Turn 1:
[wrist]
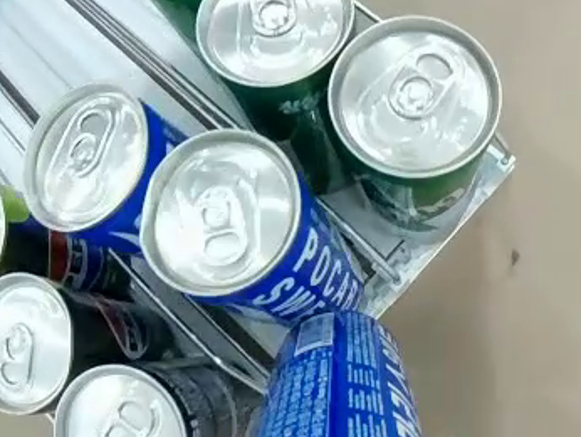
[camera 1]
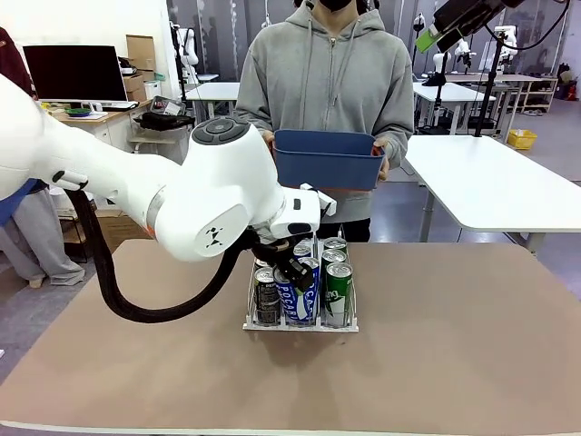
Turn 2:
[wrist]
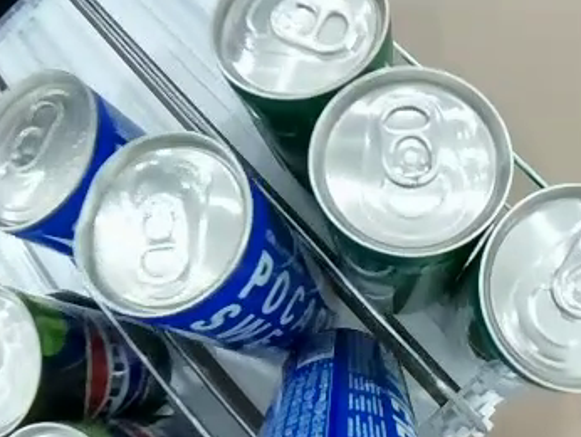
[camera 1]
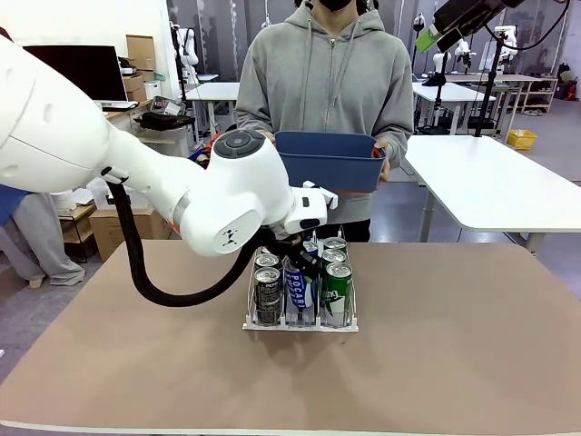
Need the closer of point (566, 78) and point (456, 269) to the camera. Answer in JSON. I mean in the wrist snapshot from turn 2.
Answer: {"answer": "point (456, 269)"}
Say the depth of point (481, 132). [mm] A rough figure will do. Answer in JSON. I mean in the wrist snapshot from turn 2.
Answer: {"answer_mm": 151}
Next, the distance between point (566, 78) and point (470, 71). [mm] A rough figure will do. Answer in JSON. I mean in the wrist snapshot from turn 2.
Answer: {"answer_mm": 52}
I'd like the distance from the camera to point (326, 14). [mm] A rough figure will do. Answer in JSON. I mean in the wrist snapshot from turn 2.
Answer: {"answer_mm": 168}
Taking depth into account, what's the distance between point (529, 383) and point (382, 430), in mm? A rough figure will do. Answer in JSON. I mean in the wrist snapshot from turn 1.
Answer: {"answer_mm": 195}
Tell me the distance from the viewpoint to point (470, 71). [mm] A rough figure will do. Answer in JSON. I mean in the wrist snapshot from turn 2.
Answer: {"answer_mm": 304}
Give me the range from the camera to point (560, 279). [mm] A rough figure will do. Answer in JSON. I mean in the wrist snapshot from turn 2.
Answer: {"answer_mm": 136}
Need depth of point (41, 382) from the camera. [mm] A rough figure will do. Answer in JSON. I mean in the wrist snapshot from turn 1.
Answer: {"answer_mm": 204}
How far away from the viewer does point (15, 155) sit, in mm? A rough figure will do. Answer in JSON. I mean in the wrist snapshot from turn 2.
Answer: {"answer_mm": 167}
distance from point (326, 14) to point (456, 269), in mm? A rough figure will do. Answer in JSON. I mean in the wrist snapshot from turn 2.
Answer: {"answer_mm": 85}
